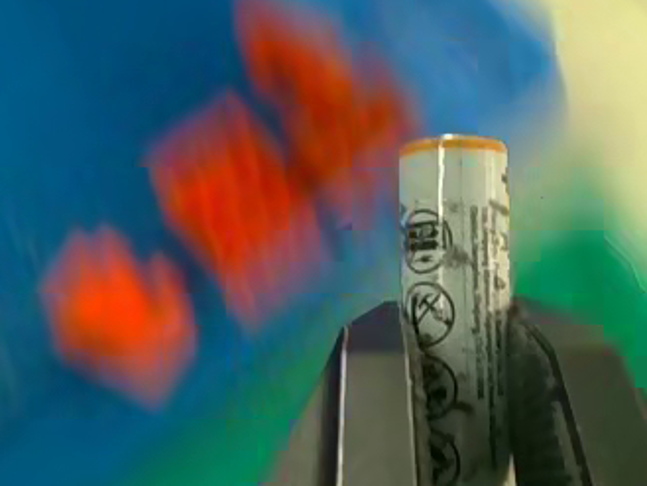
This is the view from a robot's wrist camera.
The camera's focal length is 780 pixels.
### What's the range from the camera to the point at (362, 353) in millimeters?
81 millimeters.

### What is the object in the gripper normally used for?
Powering small devices

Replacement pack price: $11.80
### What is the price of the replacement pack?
$11.80

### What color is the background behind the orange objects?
Mostly blue

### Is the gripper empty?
No, it is holding something.

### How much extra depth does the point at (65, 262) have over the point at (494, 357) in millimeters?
102 millimeters.

